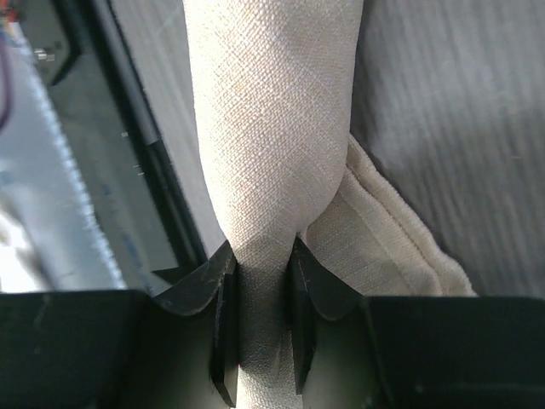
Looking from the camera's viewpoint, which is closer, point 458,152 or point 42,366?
point 42,366

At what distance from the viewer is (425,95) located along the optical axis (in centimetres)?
9.9

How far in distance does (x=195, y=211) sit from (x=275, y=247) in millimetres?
107

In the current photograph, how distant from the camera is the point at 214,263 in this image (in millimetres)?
104

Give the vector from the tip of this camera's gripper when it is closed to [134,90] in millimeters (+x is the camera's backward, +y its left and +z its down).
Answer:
(-66, 88, -92)

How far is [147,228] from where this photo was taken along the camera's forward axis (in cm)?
24.6

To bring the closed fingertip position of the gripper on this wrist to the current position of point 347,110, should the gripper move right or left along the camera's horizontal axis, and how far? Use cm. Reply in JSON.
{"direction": "right", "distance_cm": 2.6}

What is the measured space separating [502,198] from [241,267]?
0.080 m

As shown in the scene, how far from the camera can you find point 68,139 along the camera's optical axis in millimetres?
281

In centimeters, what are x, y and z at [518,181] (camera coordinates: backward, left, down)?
(-9.1, -6.7, -0.6)

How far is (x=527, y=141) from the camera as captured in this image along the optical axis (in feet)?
0.285

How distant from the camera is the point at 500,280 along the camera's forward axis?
0.334 ft

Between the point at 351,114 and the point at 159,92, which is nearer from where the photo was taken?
the point at 351,114

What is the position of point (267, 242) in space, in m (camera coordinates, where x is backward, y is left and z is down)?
(-0.104, 0.002, 0.012)

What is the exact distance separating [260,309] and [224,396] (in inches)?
1.21

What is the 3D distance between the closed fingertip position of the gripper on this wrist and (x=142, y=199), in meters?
0.128

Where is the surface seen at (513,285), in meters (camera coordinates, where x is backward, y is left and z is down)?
(-0.100, -0.073, 0.024)

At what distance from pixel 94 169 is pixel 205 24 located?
22.2 centimetres

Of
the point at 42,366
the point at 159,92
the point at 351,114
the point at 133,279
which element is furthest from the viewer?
the point at 133,279

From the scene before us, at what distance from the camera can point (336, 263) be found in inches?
4.91

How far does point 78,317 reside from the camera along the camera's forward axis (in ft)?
0.107

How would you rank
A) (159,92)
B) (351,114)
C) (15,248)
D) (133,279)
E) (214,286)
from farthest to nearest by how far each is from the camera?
(15,248)
(133,279)
(159,92)
(351,114)
(214,286)

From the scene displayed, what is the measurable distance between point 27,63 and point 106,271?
0.200 metres

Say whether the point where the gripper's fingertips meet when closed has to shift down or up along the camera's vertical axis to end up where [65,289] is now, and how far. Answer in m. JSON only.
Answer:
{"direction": "down", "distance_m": 0.101}

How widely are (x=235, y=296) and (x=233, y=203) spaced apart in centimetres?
3.1

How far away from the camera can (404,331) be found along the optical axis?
0.104 ft

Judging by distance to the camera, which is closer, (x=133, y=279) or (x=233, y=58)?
(x=233, y=58)
